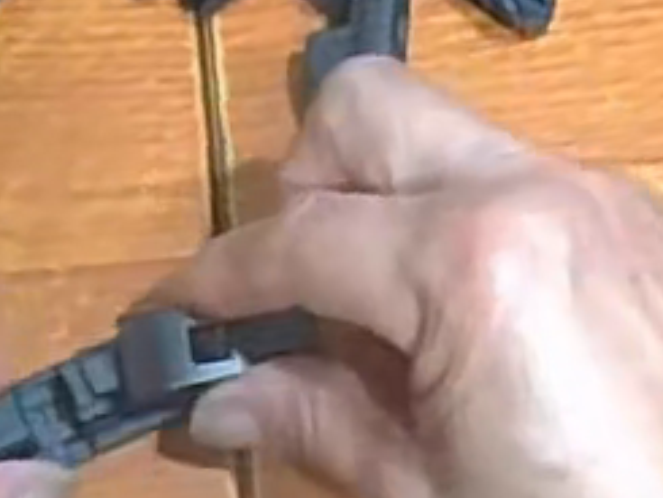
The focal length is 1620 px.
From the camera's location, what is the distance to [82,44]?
387 millimetres

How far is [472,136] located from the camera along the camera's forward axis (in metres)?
0.303

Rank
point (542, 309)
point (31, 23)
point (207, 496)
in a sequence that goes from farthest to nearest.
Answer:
point (31, 23)
point (207, 496)
point (542, 309)

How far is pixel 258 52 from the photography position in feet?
1.281

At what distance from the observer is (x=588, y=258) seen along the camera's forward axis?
0.282 m

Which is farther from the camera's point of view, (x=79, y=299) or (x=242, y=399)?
(x=79, y=299)

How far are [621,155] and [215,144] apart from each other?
0.319ft

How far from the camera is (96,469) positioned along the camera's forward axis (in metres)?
0.351

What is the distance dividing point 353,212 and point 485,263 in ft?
0.101

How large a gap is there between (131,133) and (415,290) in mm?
120

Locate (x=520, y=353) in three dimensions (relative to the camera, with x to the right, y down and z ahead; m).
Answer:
(0.032, 0.017, 0.273)

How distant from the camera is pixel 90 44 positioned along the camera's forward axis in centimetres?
38.7

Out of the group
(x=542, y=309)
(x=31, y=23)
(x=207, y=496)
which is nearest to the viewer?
(x=542, y=309)

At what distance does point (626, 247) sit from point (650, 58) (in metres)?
0.124

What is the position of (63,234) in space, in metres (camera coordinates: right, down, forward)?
(-0.062, -0.003, 0.372)

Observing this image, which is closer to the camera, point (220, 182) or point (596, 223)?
point (596, 223)

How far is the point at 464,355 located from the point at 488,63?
0.135 m

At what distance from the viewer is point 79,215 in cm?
37.4

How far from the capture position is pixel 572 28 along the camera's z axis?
40.2 cm

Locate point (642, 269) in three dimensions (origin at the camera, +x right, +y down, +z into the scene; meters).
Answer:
(0.055, 0.004, 0.291)

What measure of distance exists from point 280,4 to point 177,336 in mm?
103

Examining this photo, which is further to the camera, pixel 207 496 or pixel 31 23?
pixel 31 23

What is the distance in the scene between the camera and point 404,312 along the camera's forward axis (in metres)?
0.285
